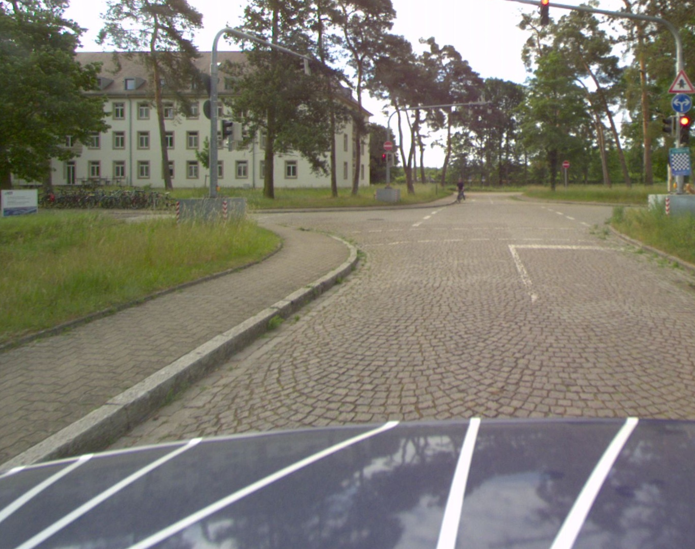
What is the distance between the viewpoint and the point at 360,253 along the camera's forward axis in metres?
12.4

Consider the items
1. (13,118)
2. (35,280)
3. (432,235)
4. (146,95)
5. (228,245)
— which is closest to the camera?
(35,280)

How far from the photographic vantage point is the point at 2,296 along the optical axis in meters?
7.07

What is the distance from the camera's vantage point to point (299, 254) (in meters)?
11.3

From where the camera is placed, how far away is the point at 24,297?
7.06 meters

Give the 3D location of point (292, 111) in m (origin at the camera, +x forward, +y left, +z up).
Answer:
(30.48, 3.36, 10.38)

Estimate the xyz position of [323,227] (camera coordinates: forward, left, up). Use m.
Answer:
(18.41, 0.73, 1.79)

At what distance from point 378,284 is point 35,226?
14.8 meters

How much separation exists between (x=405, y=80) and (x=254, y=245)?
26673mm

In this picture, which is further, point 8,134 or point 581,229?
point 8,134

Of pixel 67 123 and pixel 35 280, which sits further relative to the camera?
pixel 67 123

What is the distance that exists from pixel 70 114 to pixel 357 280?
28038 mm

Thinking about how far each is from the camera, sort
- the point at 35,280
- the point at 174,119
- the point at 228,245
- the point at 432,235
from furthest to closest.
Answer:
the point at 174,119 → the point at 432,235 → the point at 228,245 → the point at 35,280

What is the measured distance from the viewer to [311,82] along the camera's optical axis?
28044mm

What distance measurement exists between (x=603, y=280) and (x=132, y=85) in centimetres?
6725

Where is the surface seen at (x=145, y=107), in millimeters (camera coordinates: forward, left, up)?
(61172, 22976, 20137)

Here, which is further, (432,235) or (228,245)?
(432,235)

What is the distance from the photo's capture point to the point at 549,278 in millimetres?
7458

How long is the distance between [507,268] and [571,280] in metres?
1.41

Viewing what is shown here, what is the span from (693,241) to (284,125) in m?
24.7

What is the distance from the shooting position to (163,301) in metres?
6.94

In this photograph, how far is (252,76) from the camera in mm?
28896

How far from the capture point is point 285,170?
57681 millimetres
